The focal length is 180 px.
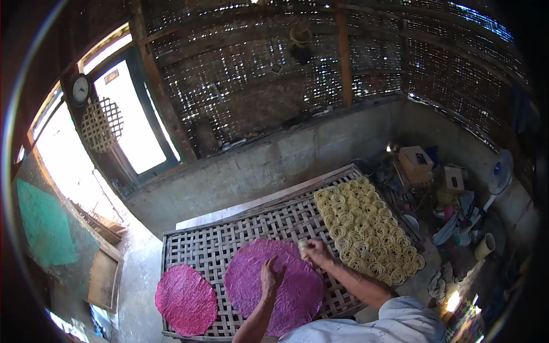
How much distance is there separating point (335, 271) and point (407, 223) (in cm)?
46.3

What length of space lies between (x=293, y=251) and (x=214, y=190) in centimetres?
92.6

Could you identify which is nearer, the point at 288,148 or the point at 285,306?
the point at 285,306

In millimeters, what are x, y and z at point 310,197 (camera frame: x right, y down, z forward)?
(171, 140, 850)

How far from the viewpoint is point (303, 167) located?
162.6cm

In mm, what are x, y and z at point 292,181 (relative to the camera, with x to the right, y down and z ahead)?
(167, 117, 1683)

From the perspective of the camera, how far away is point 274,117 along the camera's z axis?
1385 mm

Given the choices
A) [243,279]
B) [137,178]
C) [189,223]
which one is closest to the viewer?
[243,279]

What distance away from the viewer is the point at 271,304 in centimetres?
41.4

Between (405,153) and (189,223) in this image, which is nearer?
(189,223)

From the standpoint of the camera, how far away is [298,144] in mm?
1461

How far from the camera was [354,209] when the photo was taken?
28.85 inches

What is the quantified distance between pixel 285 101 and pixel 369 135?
1.096 metres

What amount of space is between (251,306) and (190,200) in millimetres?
1039

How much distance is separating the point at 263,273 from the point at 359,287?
305mm

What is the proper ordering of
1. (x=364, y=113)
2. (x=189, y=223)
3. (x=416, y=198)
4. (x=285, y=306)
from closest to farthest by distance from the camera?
(x=285, y=306) < (x=189, y=223) < (x=416, y=198) < (x=364, y=113)

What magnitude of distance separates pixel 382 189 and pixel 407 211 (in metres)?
0.346

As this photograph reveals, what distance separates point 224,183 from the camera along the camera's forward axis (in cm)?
138.8

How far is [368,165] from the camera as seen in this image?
165.1cm

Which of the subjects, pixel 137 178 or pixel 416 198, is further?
pixel 416 198

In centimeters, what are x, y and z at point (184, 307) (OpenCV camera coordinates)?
(-37.5, 56.9, 47.8)

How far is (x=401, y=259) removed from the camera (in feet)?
1.632

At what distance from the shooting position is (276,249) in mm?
674
